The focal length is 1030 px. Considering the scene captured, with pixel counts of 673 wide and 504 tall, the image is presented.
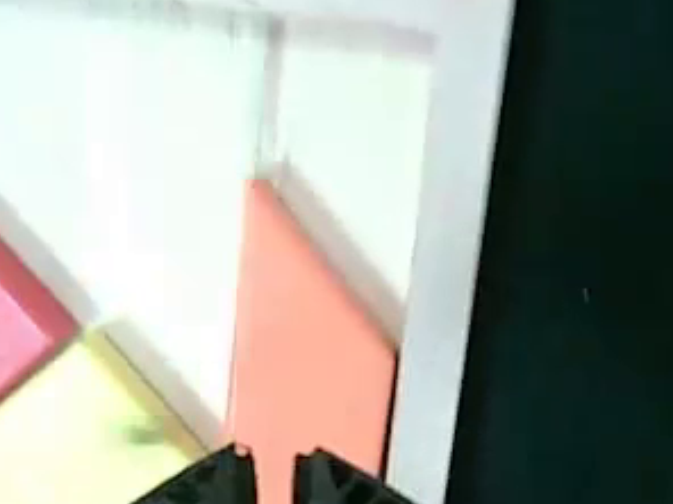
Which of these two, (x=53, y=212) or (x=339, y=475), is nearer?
(x=339, y=475)

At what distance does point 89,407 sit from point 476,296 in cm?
6.8

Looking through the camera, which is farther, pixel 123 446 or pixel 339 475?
pixel 123 446

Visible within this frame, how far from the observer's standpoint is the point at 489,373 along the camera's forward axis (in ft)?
0.550

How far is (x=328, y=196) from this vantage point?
0.538 ft

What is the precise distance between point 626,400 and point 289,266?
0.059 meters

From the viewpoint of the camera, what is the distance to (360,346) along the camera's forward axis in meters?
0.168

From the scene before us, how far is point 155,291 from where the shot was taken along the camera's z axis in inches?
6.68

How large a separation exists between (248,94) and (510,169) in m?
0.042

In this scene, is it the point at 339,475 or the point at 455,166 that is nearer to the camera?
the point at 339,475

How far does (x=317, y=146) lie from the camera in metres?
0.163

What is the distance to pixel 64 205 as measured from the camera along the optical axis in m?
0.168

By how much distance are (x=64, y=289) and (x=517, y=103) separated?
0.079 metres

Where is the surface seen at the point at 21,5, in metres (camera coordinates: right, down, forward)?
(-0.048, -0.037, 0.161)

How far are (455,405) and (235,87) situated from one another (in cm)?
6.2

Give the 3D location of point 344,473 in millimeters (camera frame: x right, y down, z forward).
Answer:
(1, 28, 128)

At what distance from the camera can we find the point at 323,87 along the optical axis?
16.1 cm

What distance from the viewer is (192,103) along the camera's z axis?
0.535ft

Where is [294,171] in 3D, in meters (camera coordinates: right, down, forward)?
(-0.007, -0.013, 0.164)

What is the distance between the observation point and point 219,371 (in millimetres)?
171

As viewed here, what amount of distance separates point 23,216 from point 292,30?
2.08 inches
